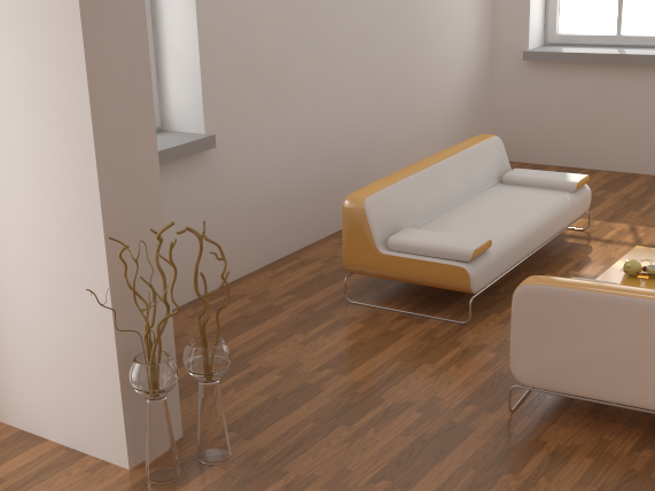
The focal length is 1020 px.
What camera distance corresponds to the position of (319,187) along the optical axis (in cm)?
726

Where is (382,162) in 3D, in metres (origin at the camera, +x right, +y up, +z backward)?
(0.42, 0.64, -7.96)

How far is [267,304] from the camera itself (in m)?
6.13

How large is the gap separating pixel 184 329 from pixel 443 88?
3.80m

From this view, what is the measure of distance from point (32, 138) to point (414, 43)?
15.2ft

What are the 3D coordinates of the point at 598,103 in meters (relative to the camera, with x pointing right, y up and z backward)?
(2.29, 1.20, -8.89)

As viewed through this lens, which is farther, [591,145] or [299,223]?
[591,145]

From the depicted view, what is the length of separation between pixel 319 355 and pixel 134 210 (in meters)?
1.66

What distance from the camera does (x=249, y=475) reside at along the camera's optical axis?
4.22m

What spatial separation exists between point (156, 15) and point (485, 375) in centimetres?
289

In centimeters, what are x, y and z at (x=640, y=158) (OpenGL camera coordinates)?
(262, 72, -882)

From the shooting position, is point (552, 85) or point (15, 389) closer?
point (15, 389)

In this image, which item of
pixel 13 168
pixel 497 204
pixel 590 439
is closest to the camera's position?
pixel 13 168

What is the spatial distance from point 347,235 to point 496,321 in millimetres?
983

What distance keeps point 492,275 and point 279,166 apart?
67.4 inches

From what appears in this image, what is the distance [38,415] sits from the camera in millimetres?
4545

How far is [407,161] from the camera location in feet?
27.2

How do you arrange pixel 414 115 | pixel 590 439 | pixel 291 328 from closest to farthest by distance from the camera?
pixel 590 439
pixel 291 328
pixel 414 115

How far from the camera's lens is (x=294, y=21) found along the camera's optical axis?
6.73 meters

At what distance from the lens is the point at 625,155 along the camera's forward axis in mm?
8877

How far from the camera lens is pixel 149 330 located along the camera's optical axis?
4.04 m

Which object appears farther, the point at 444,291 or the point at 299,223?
the point at 299,223

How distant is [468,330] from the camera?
223 inches
